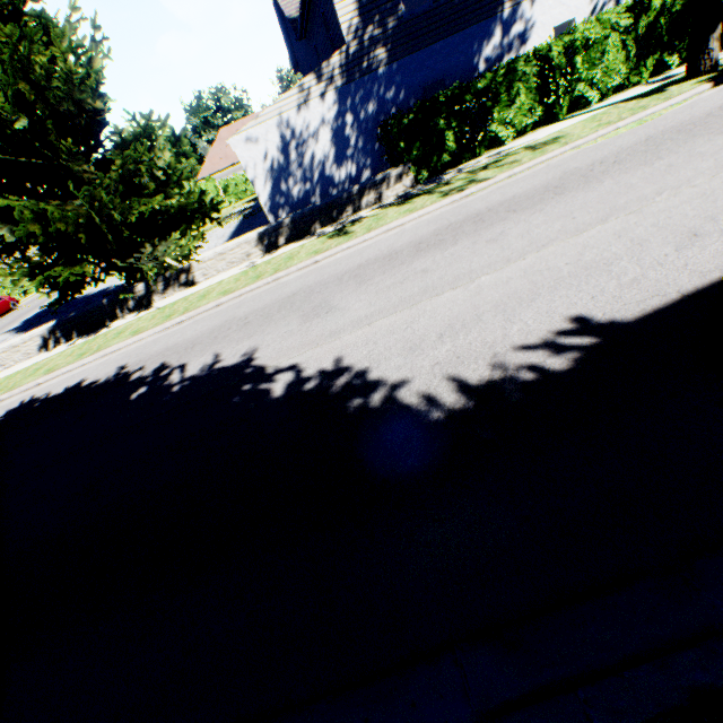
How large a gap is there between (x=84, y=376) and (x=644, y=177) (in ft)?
39.9

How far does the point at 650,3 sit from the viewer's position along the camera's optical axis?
10.4 m

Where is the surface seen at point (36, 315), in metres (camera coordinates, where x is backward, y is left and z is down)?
(-22.02, 19.78, -2.79)

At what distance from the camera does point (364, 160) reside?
14.0 m

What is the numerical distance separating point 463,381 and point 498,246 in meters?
3.30

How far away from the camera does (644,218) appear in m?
4.97

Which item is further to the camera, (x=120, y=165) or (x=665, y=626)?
(x=120, y=165)

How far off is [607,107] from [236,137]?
11919mm

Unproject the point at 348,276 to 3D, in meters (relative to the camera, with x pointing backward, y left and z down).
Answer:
(-7.50, 0.27, -1.77)

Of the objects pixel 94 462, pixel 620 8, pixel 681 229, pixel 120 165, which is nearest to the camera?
pixel 681 229

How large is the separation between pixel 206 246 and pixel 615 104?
706 inches

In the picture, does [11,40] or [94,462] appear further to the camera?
[11,40]

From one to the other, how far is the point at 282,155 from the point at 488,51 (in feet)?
27.0

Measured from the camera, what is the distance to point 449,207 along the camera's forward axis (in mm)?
8828

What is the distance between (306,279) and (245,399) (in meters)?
4.16

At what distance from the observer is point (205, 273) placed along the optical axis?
11.7 m

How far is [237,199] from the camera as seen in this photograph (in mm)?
38062

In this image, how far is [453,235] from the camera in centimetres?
714

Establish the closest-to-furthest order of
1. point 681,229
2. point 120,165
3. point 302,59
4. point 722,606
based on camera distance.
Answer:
point 722,606 < point 681,229 < point 120,165 < point 302,59

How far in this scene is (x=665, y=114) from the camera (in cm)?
838

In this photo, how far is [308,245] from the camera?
10.5 meters

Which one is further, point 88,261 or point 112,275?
point 112,275

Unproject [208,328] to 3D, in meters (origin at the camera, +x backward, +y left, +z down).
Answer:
(-8.16, 3.45, -0.75)
